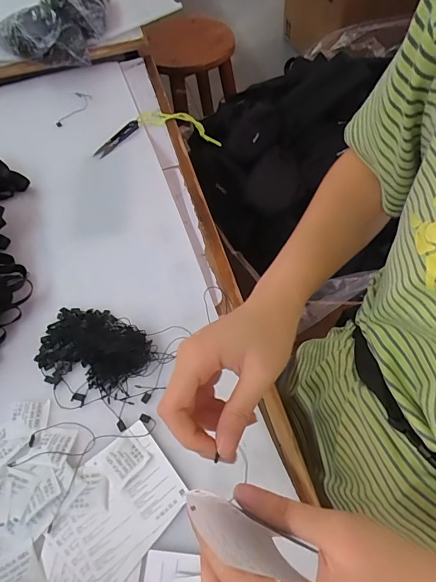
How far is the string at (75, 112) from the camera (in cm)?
68.0
